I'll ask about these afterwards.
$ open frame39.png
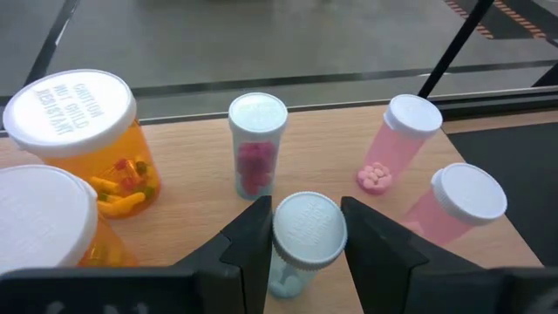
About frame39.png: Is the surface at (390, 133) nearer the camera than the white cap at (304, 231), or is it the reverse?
the white cap at (304, 231)
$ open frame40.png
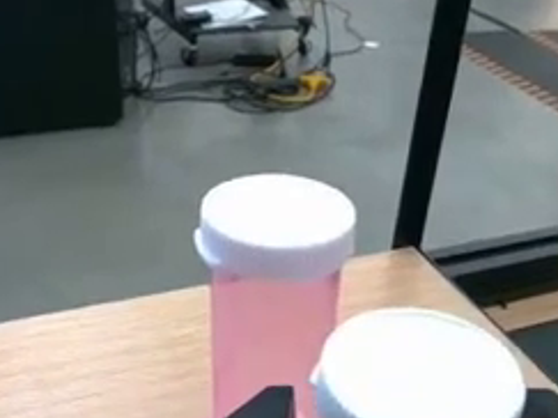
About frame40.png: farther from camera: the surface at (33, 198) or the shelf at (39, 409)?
The surface at (33, 198), it's more distant.
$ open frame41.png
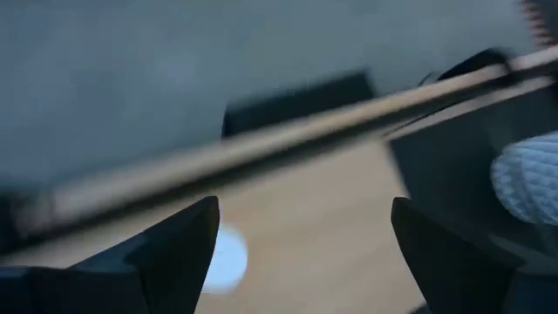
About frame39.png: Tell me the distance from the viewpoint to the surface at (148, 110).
1408mm, roughly.
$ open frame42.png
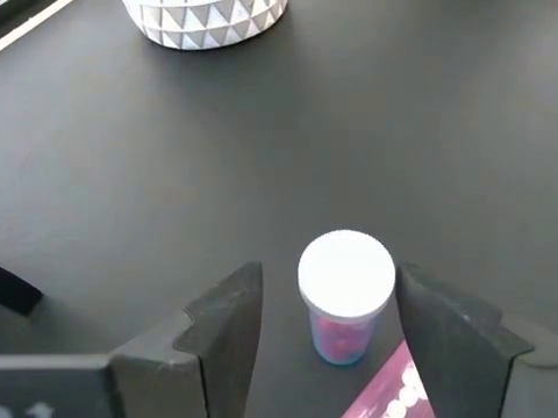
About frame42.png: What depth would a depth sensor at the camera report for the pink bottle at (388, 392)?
I'd say 136mm.
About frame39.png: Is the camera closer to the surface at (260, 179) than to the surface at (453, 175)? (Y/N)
N.
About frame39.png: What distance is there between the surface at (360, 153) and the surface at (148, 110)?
1431mm
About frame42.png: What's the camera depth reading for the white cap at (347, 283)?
It's about 100mm away.
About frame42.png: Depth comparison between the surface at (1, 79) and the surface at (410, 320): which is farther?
It would be the surface at (1, 79).
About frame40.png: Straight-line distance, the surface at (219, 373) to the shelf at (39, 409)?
It's about 51mm.
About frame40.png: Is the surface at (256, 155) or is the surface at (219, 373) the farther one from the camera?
The more distant is the surface at (256, 155).
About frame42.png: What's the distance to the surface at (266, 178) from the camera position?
About 206mm.
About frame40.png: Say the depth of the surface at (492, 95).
Approximately 2927mm.
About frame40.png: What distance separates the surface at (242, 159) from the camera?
Close to 2329mm.
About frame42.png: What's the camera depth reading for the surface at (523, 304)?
The camera is 152mm from the surface at (523, 304).
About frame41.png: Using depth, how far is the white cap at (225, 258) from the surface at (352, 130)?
Around 236mm.
